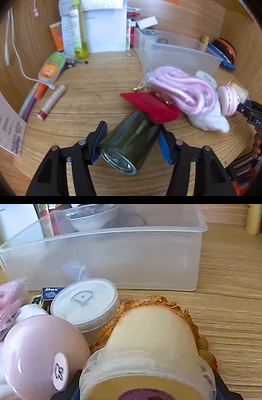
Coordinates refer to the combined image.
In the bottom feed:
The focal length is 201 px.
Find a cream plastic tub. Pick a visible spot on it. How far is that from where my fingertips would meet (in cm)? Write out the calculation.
Where the fingertips would meet: pixel (147, 378), depth ≈ 12.9 cm
Cream plastic tub: pixel (149, 377), depth ≈ 7.3 cm
Forward = object depth − fingertip depth = 7.3 − 12.9 = -5.6 cm
Right of the fingertips ≈ 0.0 cm
Down from the fingertips ≈ -1.6 cm
Distance = √(forward² + right² + down²) = √((-5.6)² + 0.0² + (-1.6)²) = 5.8 cm
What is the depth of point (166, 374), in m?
0.073
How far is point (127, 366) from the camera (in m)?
0.074
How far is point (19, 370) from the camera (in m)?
0.095
